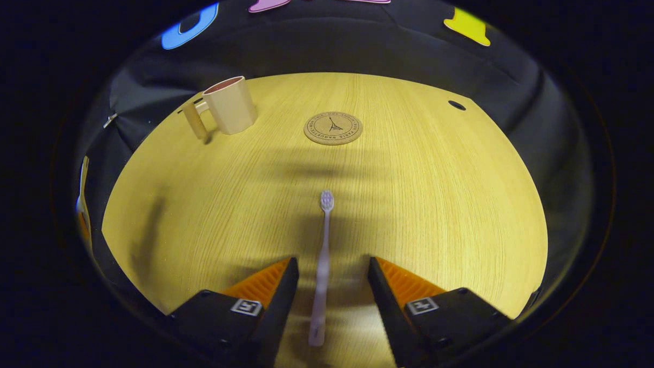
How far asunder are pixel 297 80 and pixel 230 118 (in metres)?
0.286

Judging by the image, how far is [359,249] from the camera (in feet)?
0.490

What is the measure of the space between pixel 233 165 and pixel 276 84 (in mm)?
349

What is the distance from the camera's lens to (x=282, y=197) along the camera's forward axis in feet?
0.610

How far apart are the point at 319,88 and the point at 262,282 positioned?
0.430m

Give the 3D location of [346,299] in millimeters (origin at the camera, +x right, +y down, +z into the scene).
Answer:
(18, 115, 120)

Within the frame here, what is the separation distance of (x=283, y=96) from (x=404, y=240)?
0.388 m

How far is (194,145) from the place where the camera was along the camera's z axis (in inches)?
10.19

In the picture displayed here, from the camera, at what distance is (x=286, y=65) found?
42.9cm

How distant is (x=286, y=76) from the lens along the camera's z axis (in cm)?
44.6

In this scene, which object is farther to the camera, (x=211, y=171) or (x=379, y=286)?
(x=211, y=171)

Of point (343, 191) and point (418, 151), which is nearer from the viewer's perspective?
point (343, 191)

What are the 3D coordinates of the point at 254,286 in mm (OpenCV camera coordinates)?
(-47, 75, 87)

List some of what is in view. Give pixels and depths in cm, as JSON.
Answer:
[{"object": "coaster", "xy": [332, 128], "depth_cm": 25.4}, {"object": "toothbrush", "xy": [321, 263], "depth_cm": 14.0}]

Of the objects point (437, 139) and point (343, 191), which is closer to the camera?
point (343, 191)

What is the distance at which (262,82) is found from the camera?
430mm

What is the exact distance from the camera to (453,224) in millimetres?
156

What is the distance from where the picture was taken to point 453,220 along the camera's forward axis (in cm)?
15.9
